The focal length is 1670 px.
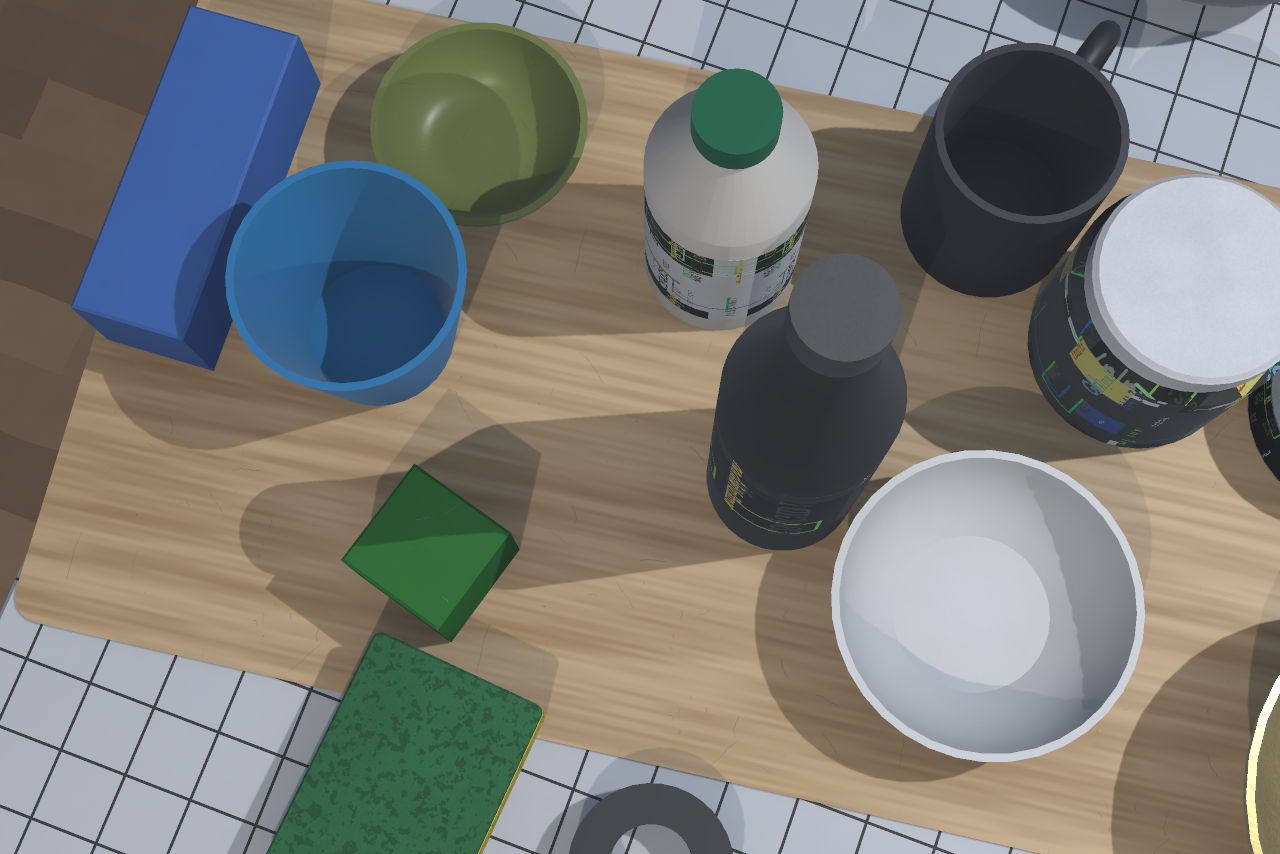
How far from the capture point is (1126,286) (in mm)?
585

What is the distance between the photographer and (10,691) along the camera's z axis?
654mm

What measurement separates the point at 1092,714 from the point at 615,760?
7.08 inches

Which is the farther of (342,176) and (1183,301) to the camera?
(342,176)

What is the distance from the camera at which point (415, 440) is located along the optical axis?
674 millimetres

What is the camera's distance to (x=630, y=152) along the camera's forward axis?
0.70 m

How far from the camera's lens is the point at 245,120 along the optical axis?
2.147 feet

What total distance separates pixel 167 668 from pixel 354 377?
13.6 centimetres

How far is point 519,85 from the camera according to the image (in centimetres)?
69.9

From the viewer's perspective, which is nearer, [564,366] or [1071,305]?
[1071,305]

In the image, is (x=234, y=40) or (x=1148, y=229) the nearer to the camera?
(x=1148, y=229)

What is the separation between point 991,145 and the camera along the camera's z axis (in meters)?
0.70

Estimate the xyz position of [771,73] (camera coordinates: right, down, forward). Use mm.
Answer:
(56, -150, 710)

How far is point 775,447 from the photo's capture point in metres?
0.52

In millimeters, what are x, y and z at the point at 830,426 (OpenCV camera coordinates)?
(57, 0, 500)

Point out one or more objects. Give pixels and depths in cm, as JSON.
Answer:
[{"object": "cube", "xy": [432, 552], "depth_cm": 61.8}, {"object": "block", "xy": [196, 185], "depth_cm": 64.8}]

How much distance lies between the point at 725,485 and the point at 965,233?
13.4cm

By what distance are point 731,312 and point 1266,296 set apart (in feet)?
0.65
